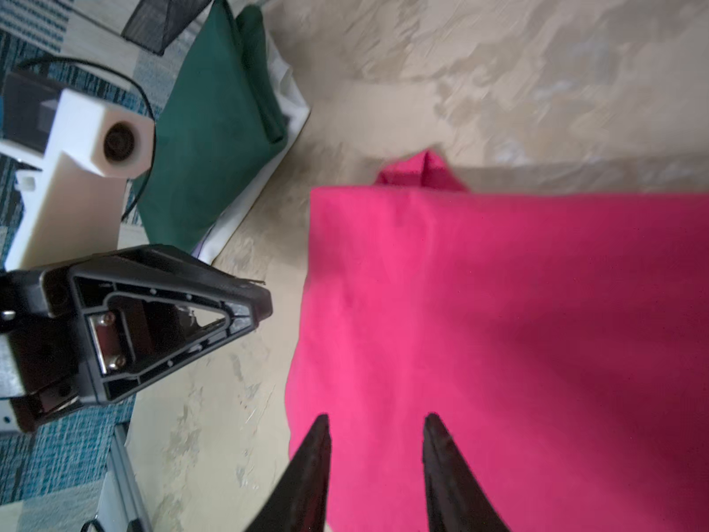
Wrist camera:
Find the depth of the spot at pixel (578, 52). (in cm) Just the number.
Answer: 14.1
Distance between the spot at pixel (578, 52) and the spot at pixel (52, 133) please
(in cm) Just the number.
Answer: 25.9
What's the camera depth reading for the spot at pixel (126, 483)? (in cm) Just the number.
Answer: 51.6
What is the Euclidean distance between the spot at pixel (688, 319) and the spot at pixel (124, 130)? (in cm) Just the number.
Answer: 26.8
